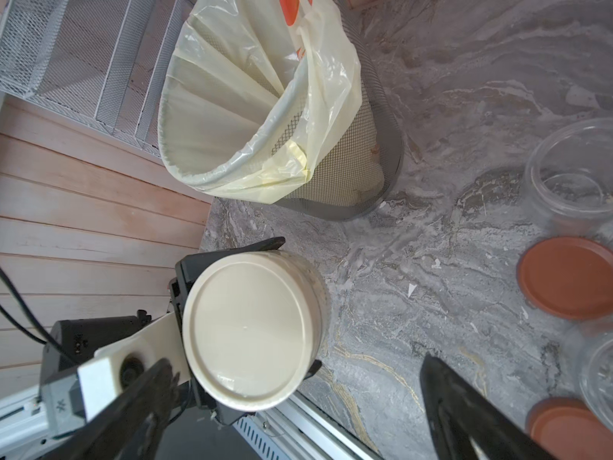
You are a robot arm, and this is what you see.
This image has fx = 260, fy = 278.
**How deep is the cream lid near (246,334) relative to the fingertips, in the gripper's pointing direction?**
1.6 in

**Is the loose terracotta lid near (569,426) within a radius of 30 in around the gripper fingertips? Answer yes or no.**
yes

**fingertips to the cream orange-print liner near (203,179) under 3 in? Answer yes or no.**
no

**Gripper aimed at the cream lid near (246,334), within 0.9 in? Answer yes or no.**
no

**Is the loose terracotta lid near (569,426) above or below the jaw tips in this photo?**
below

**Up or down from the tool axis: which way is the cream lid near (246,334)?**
down

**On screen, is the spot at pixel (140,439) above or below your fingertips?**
below

